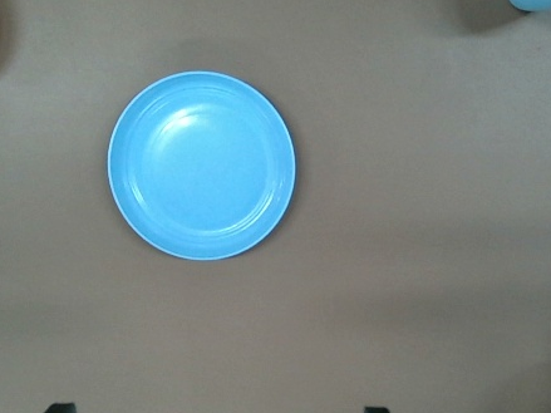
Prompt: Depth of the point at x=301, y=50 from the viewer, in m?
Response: Its depth is about 0.523 meters.

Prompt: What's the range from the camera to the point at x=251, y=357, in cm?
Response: Somewhere near 56.8 centimeters.

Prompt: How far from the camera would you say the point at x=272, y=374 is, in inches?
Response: The camera is 22.5 inches from the point at x=272, y=374.

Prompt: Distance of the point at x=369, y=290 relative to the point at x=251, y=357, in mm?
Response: I get 160 millimeters.

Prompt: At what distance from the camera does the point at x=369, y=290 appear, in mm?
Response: The depth is 559 millimeters.

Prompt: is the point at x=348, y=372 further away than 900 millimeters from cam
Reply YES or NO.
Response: NO

